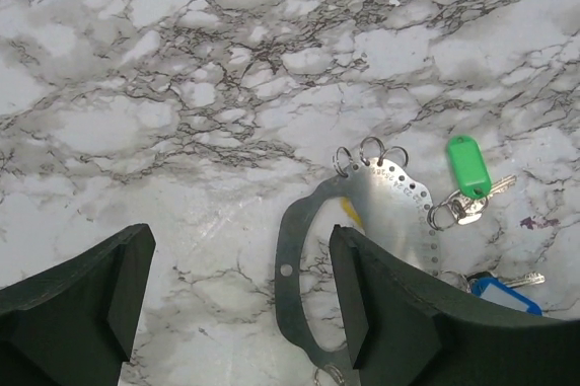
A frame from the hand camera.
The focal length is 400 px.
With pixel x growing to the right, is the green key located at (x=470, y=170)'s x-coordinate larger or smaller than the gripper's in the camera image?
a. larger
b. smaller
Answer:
a.
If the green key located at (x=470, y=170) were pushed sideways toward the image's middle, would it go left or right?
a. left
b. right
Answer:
a.
